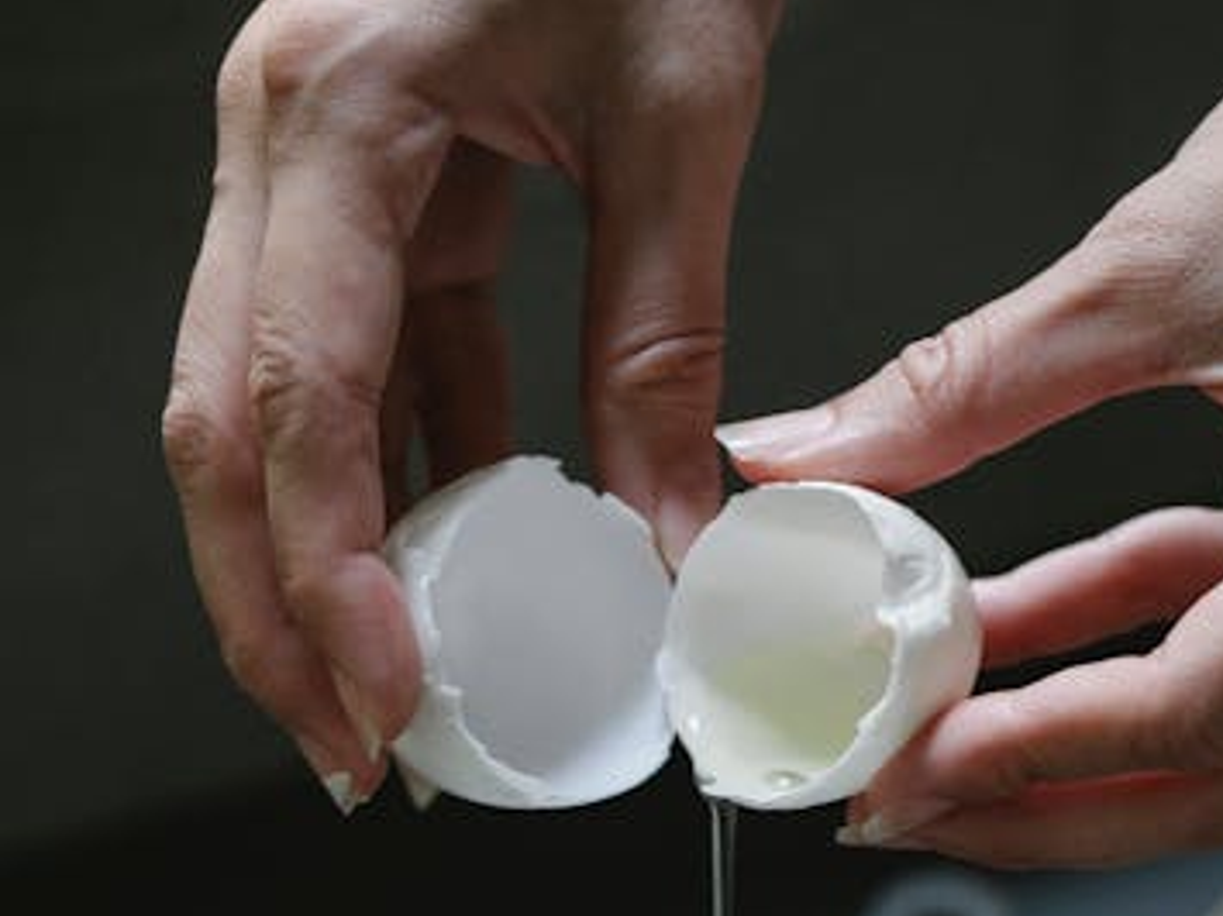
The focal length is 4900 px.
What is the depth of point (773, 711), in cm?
64.0
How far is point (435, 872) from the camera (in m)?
0.886
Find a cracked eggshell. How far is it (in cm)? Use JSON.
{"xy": [532, 638], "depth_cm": 64.1}
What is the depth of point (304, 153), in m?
0.620
